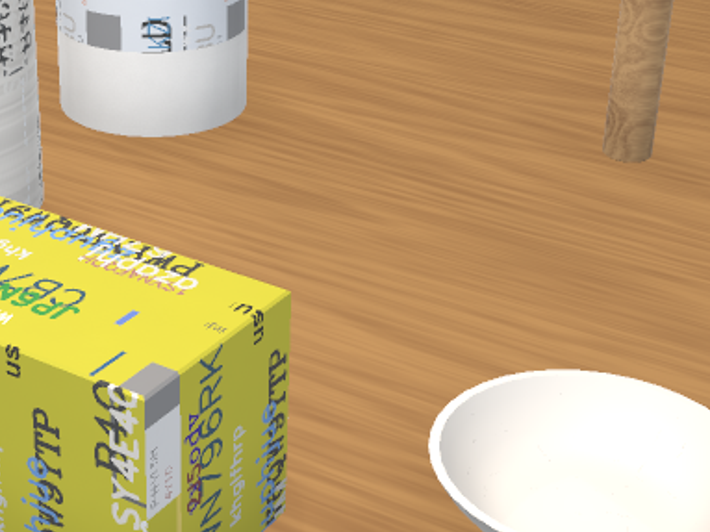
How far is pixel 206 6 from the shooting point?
658 mm

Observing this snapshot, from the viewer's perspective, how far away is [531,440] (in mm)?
464

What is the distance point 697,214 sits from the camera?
2.061ft

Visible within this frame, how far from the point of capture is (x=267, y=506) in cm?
42.7

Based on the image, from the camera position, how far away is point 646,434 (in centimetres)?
46.4

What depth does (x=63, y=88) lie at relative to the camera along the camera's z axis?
27.17 inches

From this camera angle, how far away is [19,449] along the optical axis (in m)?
0.385

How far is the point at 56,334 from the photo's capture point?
1.238ft

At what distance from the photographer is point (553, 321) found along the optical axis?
1.784 ft
